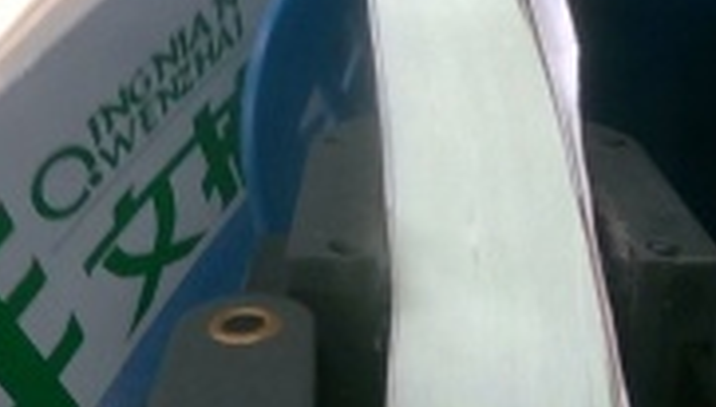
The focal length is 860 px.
What is the Euclidean distance between the point at <294, 53> and the point at <45, 397>?
Options: 0.09 m | 0.02 m | 0.05 m
0.09 m
I need to know which of the point at <45, 397> and the point at <571, 306> is farther from the camera.
Options: the point at <45, 397> | the point at <571, 306>
the point at <45, 397>
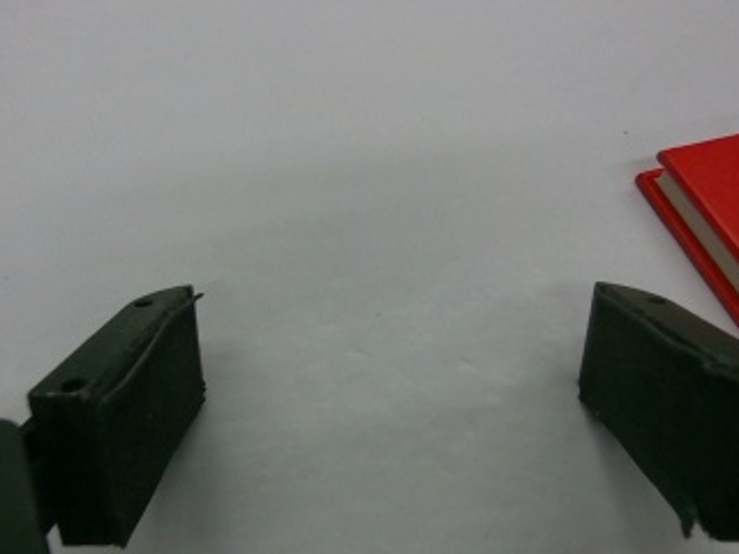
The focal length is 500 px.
What is the Euclidean distance between the point at <172, 278> and the point at <472, 211>?
Options: 0.13 m | 0.07 m
0.07 m
I need to know which of the point at <100, 495> and the point at <192, 225> is farther from the camera.
Options: the point at <192, 225> | the point at <100, 495>
the point at <192, 225>
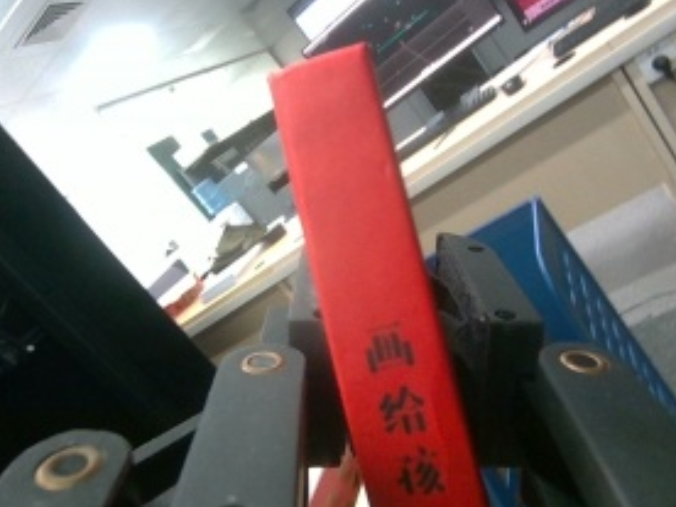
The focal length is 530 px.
What is the Euclidean distance between the point at <94, 79> and the point at <672, 258>?
Options: 4.28 m | 2.30 m | 7.99 m | 1.23 m
4.28 m
I need to know which of the point at <579, 133> and the point at <94, 295> is farther from the camera.
Options: the point at <94, 295> | the point at <579, 133>
the point at <94, 295>
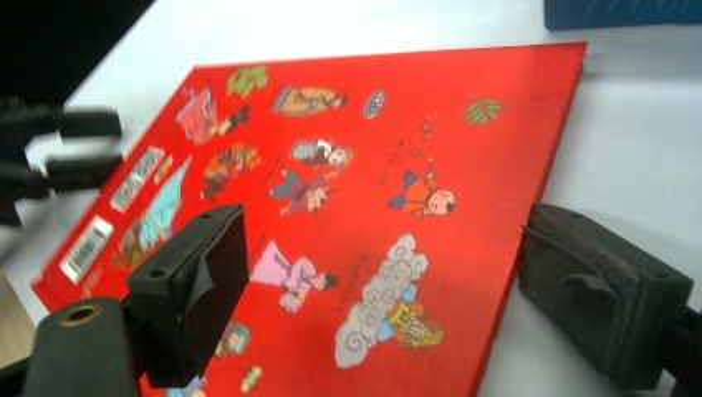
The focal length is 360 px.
What is the Euclidean distance between the point at <528, 90> and the point at <694, 209>?
Options: 0.06 m | 0.11 m | 0.03 m
0.06 m
I need to know which of the point at <694, 209> and the point at <234, 151> is farther from the camera.
Options: the point at <234, 151> | the point at <694, 209>
the point at <234, 151>
